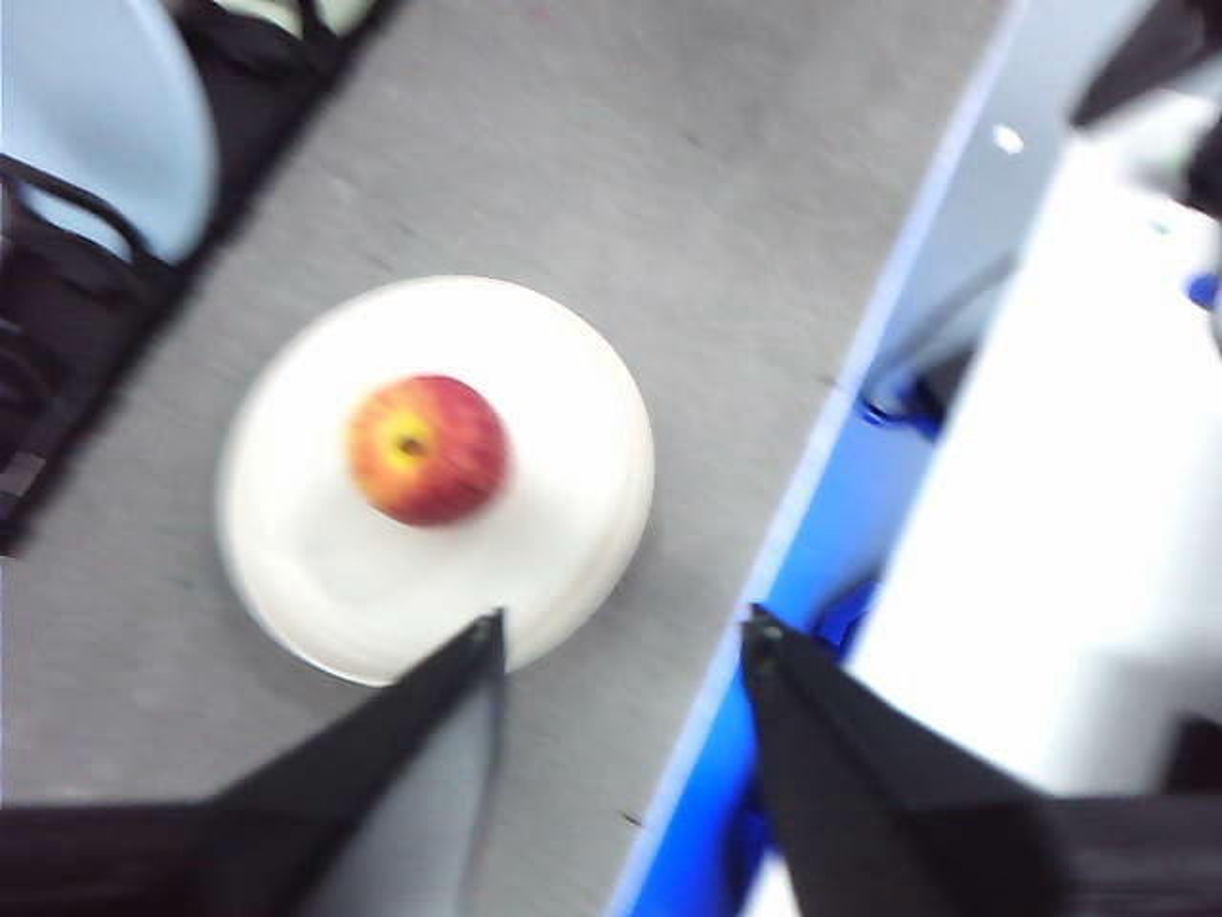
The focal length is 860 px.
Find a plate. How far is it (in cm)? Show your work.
Pixel: (363, 593)
Edges: (218, 503), (652, 451)
Apparent size = √((652 - 218)² + (503 - 451)²) = 437 px
Actual size ≈ 20.8 cm
Depth = focal length × actual size / apparent size = 860 × 20.8 / 437 = 40.9 cm
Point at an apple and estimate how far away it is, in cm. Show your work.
Pixel: (426, 438)
Edges: (357, 486), (497, 416)
Apparent size = √((497 - 357)² + (486 - 416)²) = 157 px
Actual size ≈ 6.7 cm
Depth = focal length × actual size / apparent size = 860 × 6.7 / 157 = 36.7 cm
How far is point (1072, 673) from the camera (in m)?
0.365
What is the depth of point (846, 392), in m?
0.417
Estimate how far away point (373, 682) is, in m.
0.373
